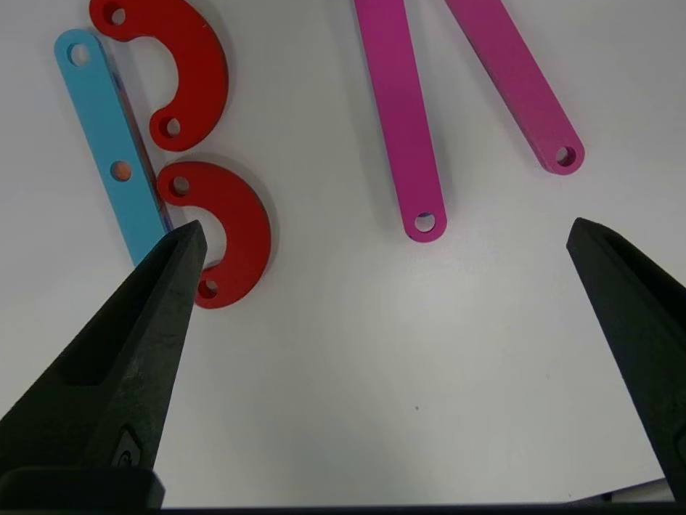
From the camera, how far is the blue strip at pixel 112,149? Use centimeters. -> 21.0 cm
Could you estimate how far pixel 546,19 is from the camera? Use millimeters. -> 201 mm
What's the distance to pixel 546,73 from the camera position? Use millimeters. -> 206 mm
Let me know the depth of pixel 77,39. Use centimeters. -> 19.9 cm
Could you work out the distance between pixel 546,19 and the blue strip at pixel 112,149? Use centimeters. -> 20.0 cm
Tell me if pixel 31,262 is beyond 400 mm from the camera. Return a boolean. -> false
